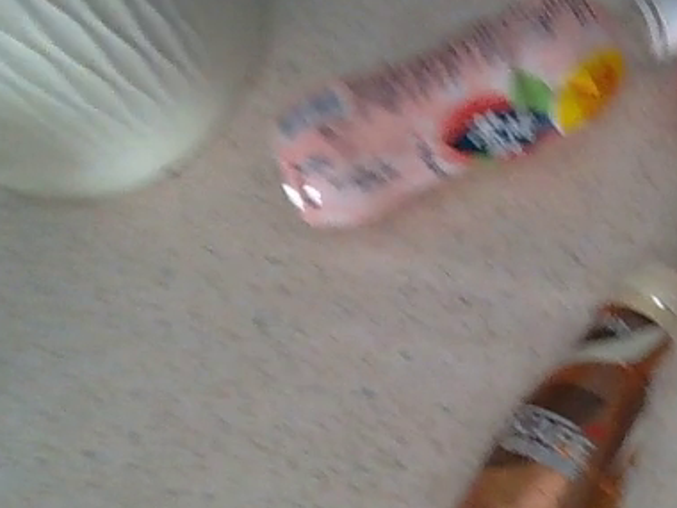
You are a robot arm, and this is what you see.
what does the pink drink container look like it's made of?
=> Probably plastic
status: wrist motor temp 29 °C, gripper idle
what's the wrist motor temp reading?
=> 29 °C
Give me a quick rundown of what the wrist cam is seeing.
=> Two bottles are lying on a pale speckled surface, a pink one with a fruit label near the top and a brownish-orange one at the lower right. Part of a whitish ridged object shows in the upper left corner. The image is blurry.
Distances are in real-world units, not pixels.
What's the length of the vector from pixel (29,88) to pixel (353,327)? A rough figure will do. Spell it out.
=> Eighteen centimetres.
